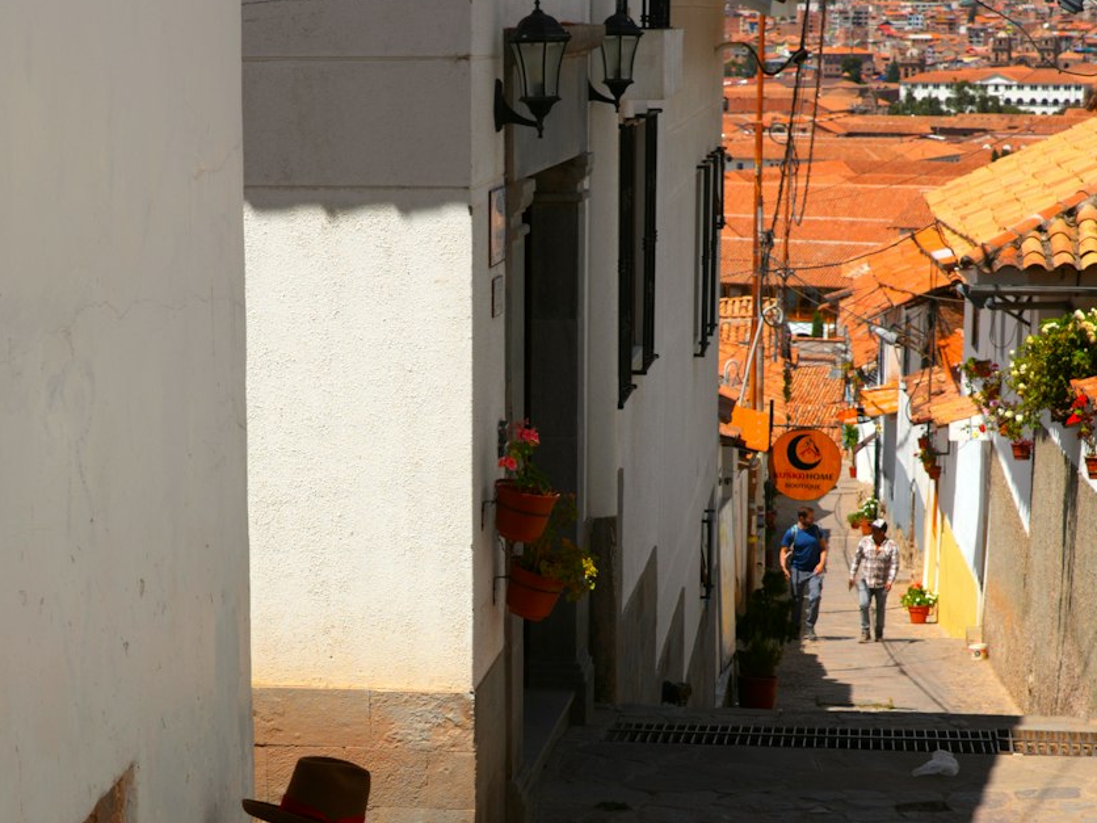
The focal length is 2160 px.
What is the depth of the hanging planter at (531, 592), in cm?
894.5
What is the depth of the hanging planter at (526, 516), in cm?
864.8
